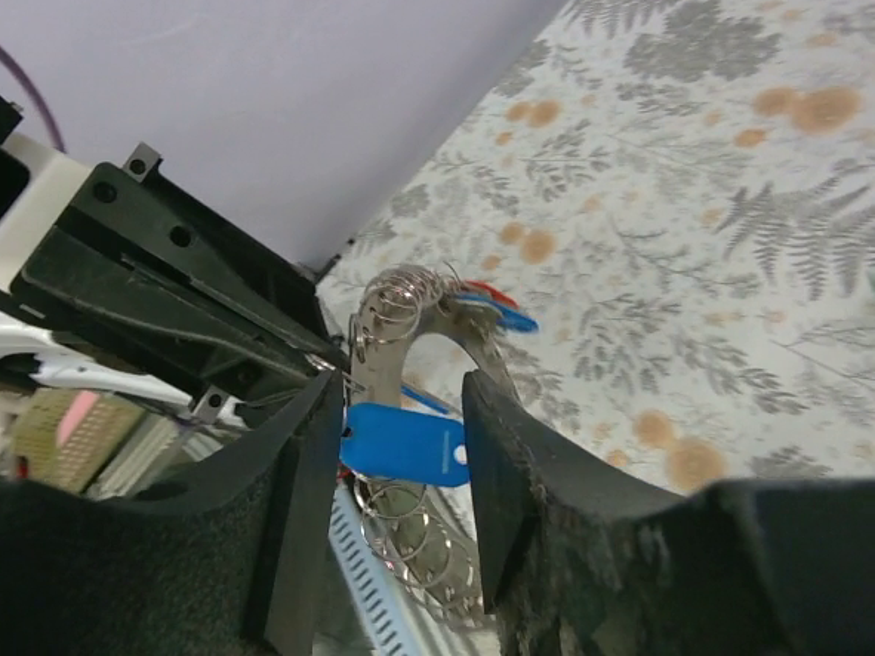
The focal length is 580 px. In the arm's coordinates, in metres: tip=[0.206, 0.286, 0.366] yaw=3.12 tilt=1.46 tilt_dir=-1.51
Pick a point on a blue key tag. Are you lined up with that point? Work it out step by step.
Blue key tag: pixel (399, 444)
Where the gripper would land if lowered vertically: (724, 559)
Error right in the image ≈ -0.016 m
Error up in the image ≈ -0.008 m (measured in the arm's xy plane; from this camera angle, the point appears above the landing spot)
Image right, in the arm's axes = (cos(yaw), sin(yaw)) = (cos(3.12), sin(3.12)) = (-1.000, 0.022)
Image up, in the arm's axes = (-sin(yaw), cos(yaw)) = (-0.022, -1.000)
Move = error right × image right + error up × image up = -0.016 × (-1.000, 0.022) + (-0.008) × (-0.022, -1.000) = (0.016, 0.008) m
Target = tip + move = (0.206, 0.286) + (0.016, 0.008) = (0.222, 0.294) m
Distance to move = √(0.016² + 0.008²) = 0.018 m
Lined up (within 0.02 m)? 0.018 < 0.02, so yes
